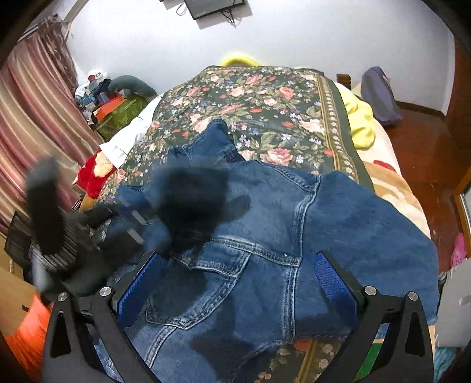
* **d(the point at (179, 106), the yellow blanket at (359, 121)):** 24.8 inches
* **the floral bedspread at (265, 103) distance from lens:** 16.4 inches
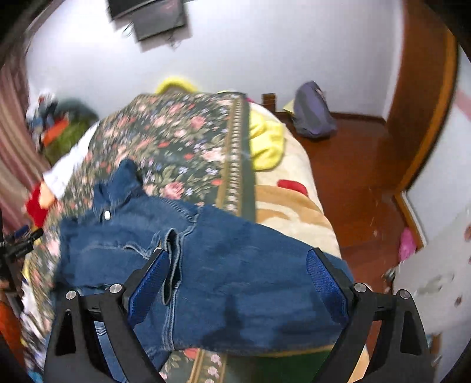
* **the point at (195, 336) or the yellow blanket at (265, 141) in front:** the point at (195, 336)
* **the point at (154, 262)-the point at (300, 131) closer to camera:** the point at (154, 262)
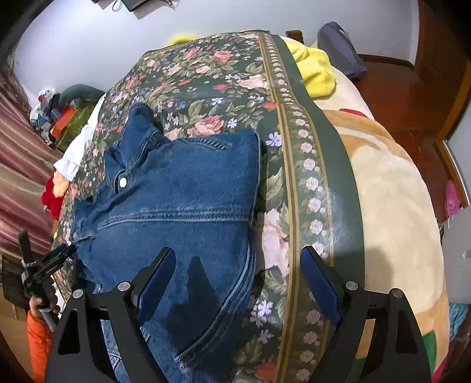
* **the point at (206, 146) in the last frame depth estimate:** 8.0 inches
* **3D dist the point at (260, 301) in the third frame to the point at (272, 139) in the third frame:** 6.1 inches
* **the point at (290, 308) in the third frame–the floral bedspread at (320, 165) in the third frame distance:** 5.0 inches
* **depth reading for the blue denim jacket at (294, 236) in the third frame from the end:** 8.0 inches
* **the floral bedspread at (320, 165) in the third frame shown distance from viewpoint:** 5.9 inches
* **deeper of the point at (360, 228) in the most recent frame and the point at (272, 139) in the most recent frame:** the point at (272, 139) in the most recent frame
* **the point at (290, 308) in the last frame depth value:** 4.8 inches
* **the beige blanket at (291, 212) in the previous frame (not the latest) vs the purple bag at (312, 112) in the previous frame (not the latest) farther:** the purple bag
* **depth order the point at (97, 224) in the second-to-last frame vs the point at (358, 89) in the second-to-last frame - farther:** the point at (358, 89) in the second-to-last frame
